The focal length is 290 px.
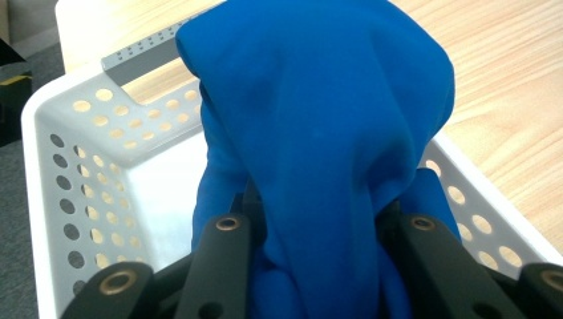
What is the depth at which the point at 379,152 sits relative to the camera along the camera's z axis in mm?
67

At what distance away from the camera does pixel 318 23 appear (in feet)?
0.227

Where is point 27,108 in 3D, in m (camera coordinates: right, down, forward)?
(-0.136, -0.027, 0.152)

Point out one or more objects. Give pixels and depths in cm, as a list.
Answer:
- blue cloth [319, 133]: 6.5 cm
- white basket [85, 173]: 17.1 cm

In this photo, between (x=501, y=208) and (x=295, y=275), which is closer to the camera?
(x=295, y=275)

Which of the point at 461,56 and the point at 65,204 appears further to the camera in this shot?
the point at 461,56

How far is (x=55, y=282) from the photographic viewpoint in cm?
11.4

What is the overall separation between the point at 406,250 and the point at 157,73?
0.829 feet

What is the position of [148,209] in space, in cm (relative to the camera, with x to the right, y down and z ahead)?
(-9.3, 3.4, 19.9)

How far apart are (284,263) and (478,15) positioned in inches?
10.71

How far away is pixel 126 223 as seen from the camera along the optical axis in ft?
0.596

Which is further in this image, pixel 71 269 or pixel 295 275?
pixel 71 269

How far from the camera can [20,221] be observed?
1.005 m

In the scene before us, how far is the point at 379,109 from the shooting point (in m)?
0.065

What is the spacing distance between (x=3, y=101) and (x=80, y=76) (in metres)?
1.433

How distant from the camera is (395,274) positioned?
2.67 inches

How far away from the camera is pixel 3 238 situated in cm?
98.6

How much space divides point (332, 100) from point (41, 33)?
1790 mm
